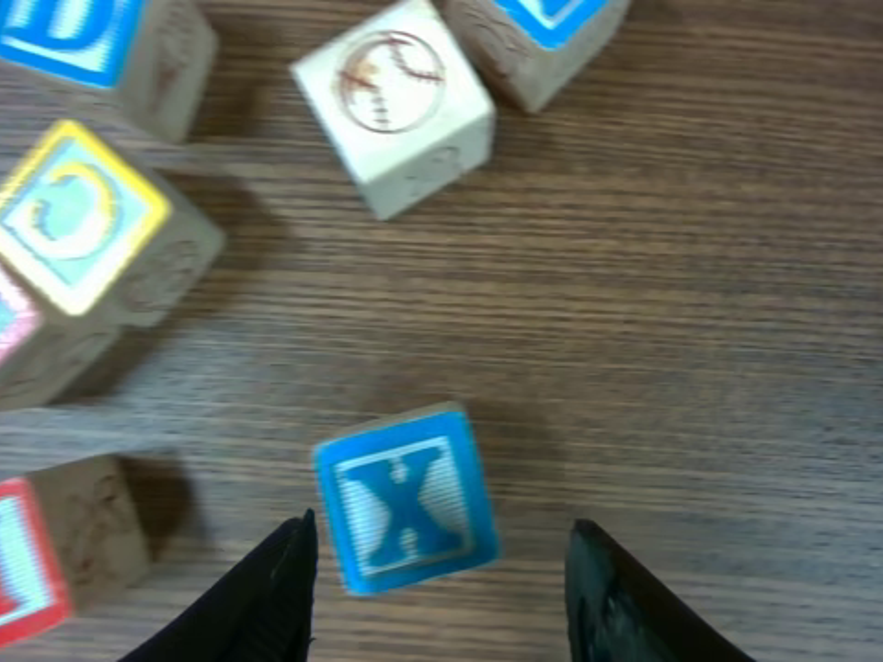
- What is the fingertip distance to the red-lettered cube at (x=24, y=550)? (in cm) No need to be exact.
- around 8 centimeters
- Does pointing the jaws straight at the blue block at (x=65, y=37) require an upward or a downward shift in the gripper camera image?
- up
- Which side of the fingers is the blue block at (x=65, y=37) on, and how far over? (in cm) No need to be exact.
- left 7 centimeters
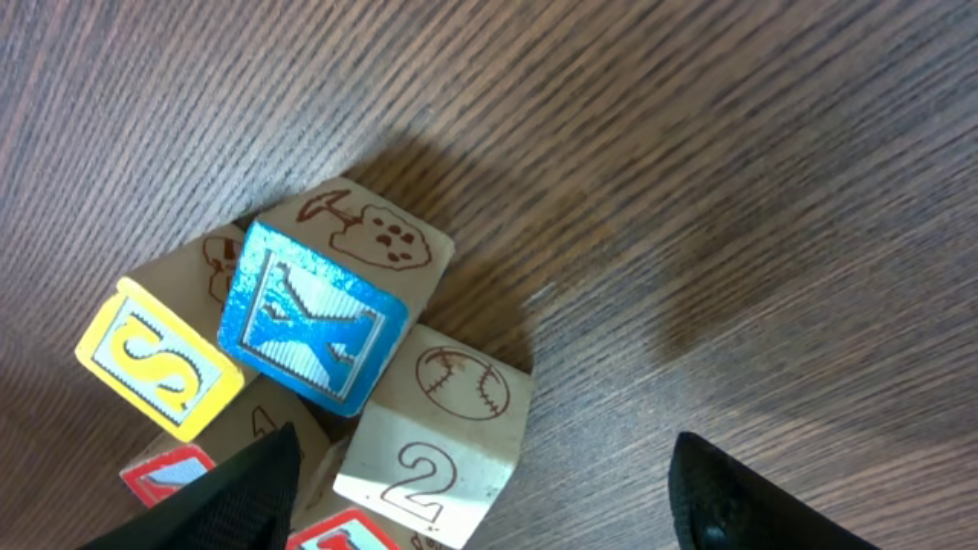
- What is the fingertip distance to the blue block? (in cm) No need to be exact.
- around 4 centimeters
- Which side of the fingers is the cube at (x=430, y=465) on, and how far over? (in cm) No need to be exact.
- left 1 centimeter
